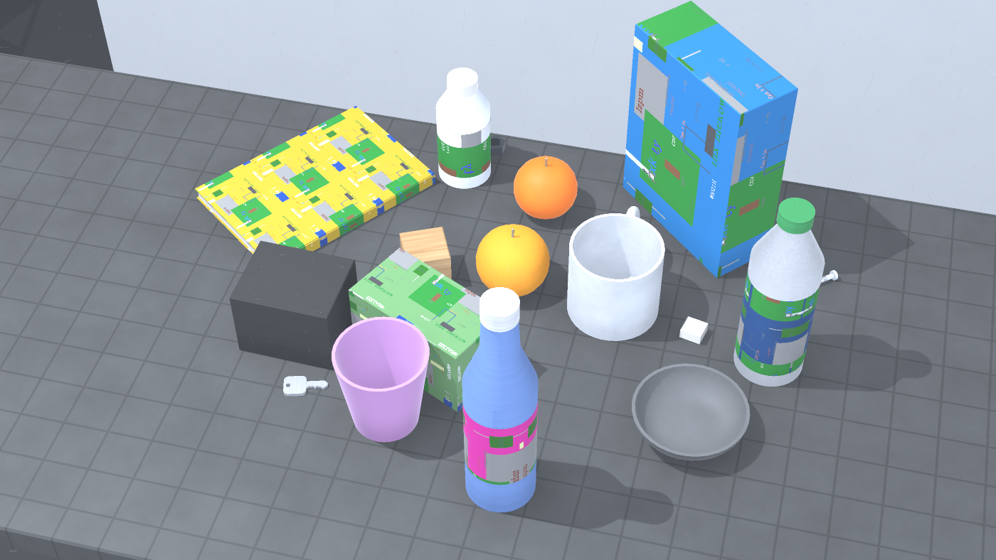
Tell me how far into the scene the cup at (382, 366) sits, measured from the camera. Use feet. Digits only.

4.5

how far the bottle at (463, 131) from the key at (300, 385)
Use feet. Digits only.

1.0

Could you check if the bottle at (463, 131) is closer to the camera than 3 feet?

no

What's the distance from my viewpoint to the key at (300, 385)? Use feet. Digits only.

4.6

whats closer to the camera the spot at pixel (888, 413) or the spot at pixel (903, 30)

spot at pixel (888, 413)

Tell me if the spot at pixel (923, 299) is beyond 10 feet from the camera.

no

